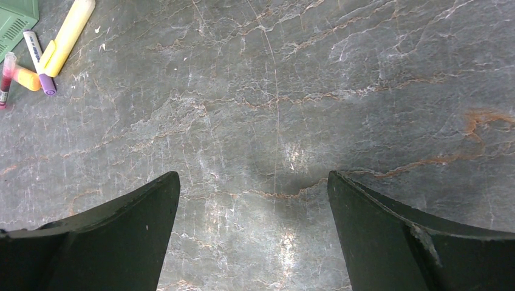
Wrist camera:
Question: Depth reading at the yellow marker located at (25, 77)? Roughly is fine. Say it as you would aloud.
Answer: Thirty-five centimetres.

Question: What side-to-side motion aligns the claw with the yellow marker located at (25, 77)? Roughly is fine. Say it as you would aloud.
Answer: Left: thirty-one centimetres.

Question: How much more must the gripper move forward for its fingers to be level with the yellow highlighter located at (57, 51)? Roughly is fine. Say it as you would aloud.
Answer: Twenty-one centimetres.

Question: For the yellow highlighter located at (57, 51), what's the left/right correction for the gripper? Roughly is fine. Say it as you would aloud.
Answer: Left: twenty-four centimetres.

